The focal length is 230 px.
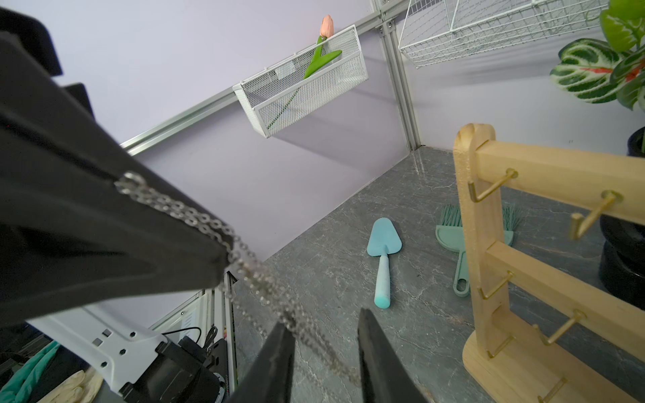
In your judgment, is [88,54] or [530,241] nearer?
[530,241]

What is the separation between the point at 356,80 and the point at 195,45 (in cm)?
35.4

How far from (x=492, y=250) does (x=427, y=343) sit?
200 mm

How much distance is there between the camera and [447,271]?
0.385 metres

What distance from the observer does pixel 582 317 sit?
141mm

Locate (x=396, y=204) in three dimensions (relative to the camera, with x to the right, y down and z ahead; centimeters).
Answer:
(18.5, 1.9, 57.9)

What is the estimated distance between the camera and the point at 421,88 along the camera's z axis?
0.671m

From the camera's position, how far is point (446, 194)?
528mm

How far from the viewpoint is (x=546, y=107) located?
1.410 feet

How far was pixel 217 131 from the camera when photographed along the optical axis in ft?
1.789

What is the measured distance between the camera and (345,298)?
0.429 m

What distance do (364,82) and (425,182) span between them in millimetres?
328

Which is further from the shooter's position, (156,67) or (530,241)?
(156,67)

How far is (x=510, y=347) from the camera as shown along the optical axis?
25.7 centimetres

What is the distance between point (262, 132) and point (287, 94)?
88mm

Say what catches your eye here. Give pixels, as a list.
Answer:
- necklace (195, 215)

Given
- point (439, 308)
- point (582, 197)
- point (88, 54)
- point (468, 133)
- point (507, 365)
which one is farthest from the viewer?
point (88, 54)

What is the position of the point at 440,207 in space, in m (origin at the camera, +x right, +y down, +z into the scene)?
(0.261, 0.025, 0.504)
